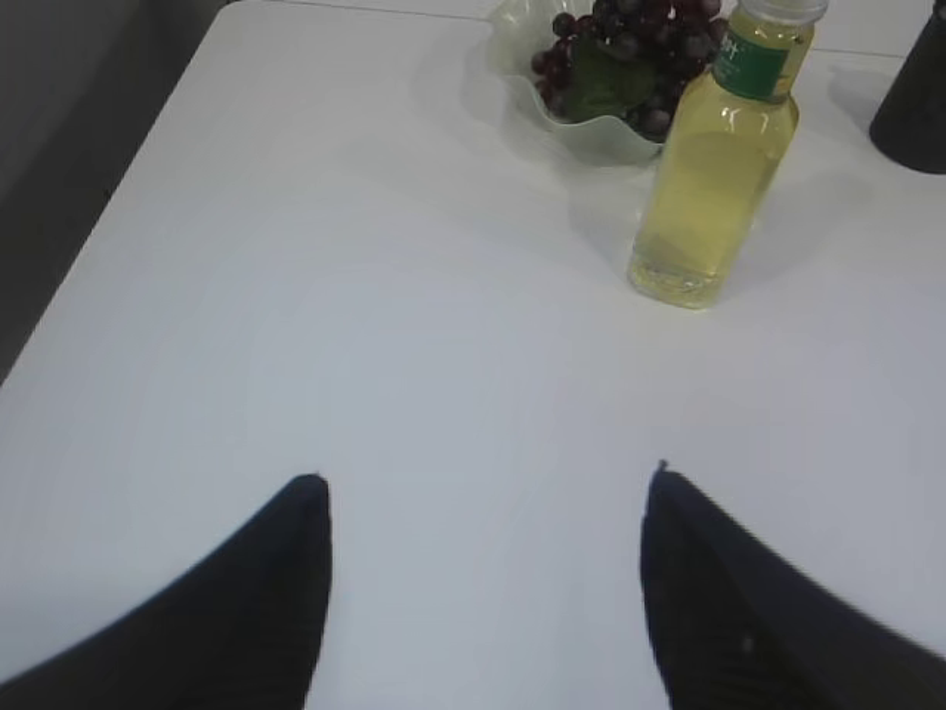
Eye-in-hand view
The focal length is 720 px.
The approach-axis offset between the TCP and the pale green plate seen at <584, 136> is 442 mm.
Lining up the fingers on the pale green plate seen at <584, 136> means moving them 76 mm to the right and 14 mm up.
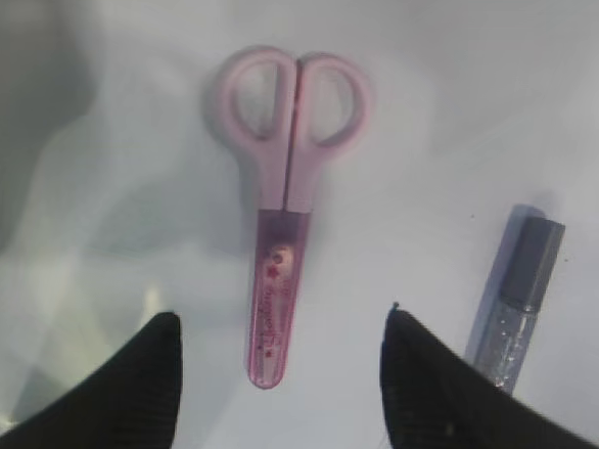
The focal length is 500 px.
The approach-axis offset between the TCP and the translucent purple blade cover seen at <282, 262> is 64 mm.
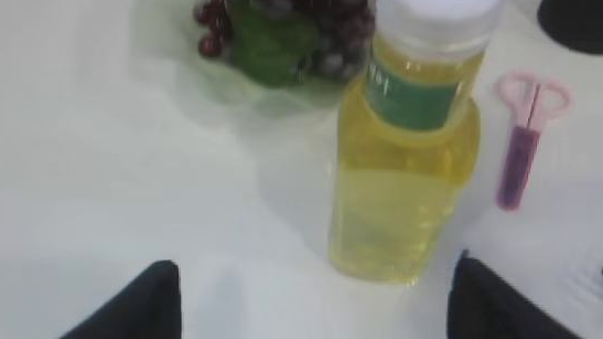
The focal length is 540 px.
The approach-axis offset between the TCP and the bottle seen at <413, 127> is 98 mm.
